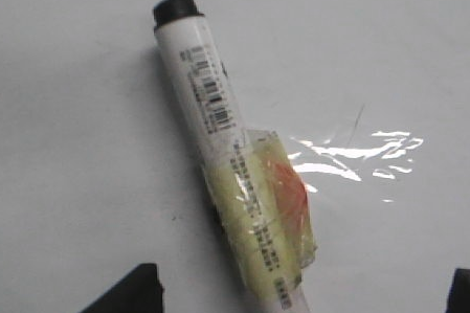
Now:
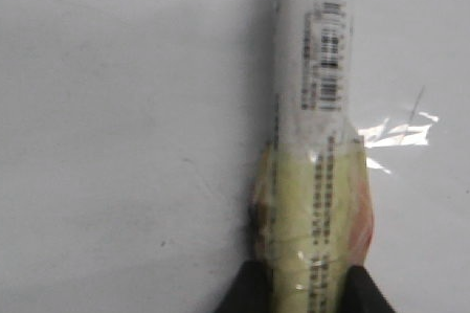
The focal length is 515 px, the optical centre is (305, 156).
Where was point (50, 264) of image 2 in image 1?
[106, 236]
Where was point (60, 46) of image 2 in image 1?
[116, 84]
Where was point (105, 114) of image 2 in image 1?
[146, 131]
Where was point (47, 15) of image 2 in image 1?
[108, 62]
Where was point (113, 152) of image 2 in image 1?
[151, 157]
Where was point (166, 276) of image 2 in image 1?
[187, 246]
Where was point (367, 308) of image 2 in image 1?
on the gripper
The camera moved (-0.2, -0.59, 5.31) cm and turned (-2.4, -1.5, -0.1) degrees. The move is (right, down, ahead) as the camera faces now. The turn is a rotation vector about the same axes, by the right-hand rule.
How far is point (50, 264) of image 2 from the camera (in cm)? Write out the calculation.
Same point in image 1: (106, 236)
Lens distortion: small
Corrected for the turn = (106, 236) rotated by (2.4, 1.5, 0.1) degrees = (122, 213)
Disparity in x = 122 - 50 = 72 px
Pixels from centre = 122 - 305 = -183 px
Depth = (focal length × move right - pixels from centre × move ahead) / disparity = (515 × (-0.2) - (-183) × 5.31) / 72 = (-103 - (-971.73)) / 72 = 868.73 / 72 = 12.1 cm
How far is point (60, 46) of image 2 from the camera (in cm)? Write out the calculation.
Same point in image 1: (116, 84)
Lens distortion: small
Corrected for the turn = (116, 84) rotated by (2.4, 1.5, 0.1) degrees = (130, 62)
Disparity in x = 130 - 60 = 70 px
Pixels from centre = 130 - 305 = -175 px
Depth = (focal length × move right - pixels from centre × move ahead) / disparity = (515 × (-0.2) - (-175) × 5.31) / 70 = (-103 - (-929.25)) / 70 = 826.25 / 70 = 11.8 cm
